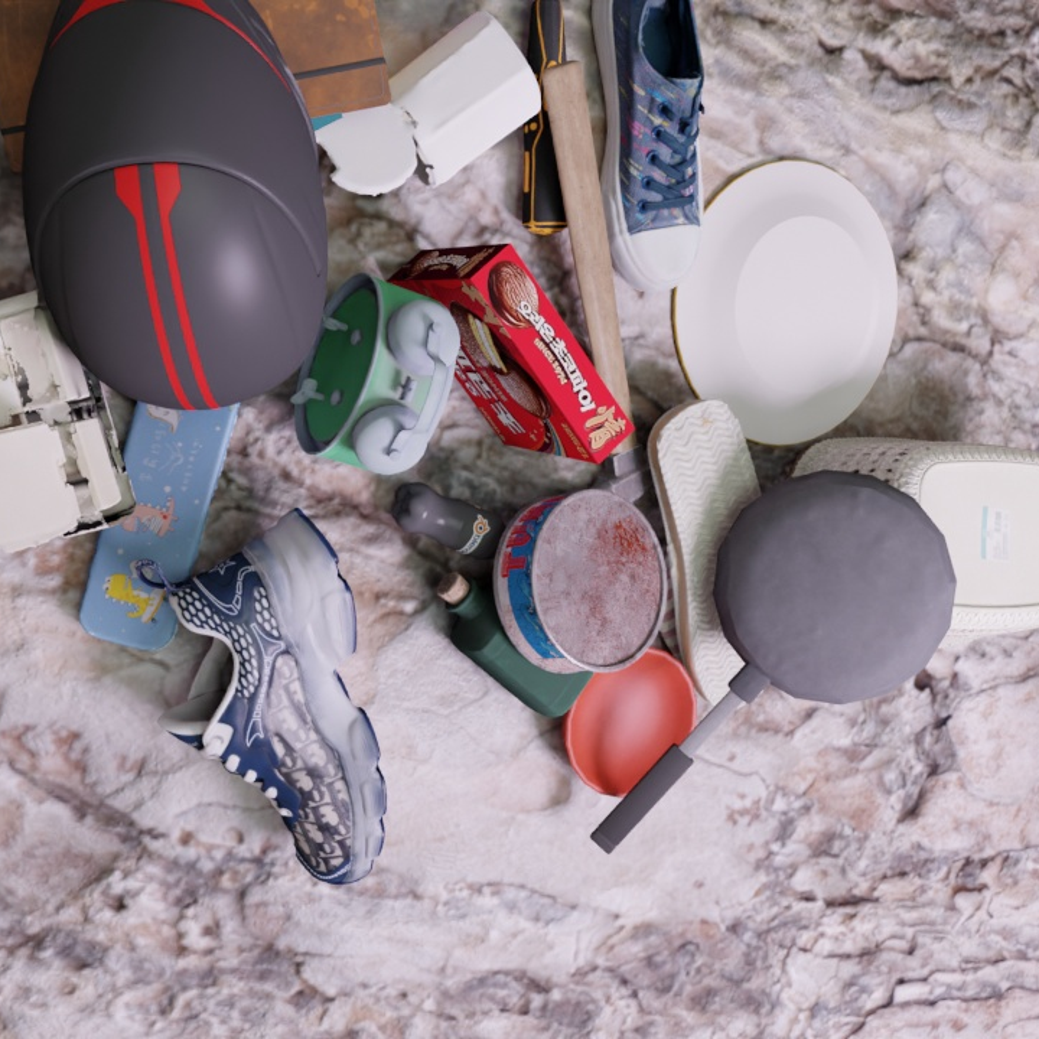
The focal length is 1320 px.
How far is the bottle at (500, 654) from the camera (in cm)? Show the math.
Edges: (436, 586), (574, 703)
Physical size parallel to the image plane ≈ 13.4 cm
Apparent size = √((574 - 436)² + (703 - 586)²) = 181 px
Distance from the camera = focal length · physical size / apparent size = 1320 · 13.4 / 181 = 97.7 cm
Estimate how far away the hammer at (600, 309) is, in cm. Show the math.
Edges: (561, 64), (628, 501)
Physical size parallel to the image plane ≈ 32.1 cm
Apparent size = √((628 - 561)² + (501 - 64)²) = 442 px
Distance from the camera = focal length · physical size / apparent size = 1320 · 32.1 / 442 = 95.9 cm
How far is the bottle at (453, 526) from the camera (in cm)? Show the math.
Edges: (393, 497), (497, 544)
Physical size parallel to the image plane ≈ 8.3 cm
Apparent size = √((497 - 393)² + (544 - 497)²) = 114 px
Distance from the camera = focal length · physical size / apparent size = 1320 · 8.3 / 114 = 96.1 cm
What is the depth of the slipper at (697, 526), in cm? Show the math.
Edges: (676, 407), (722, 696)
Physical size parallel to the image plane ≈ 23.3 cm
Apparent size = √((722 - 676)² + (696 - 407)²) = 293 px
Distance from the camera = focal length · physical size / apparent size = 1320 · 23.3 / 293 = 105.0 cm
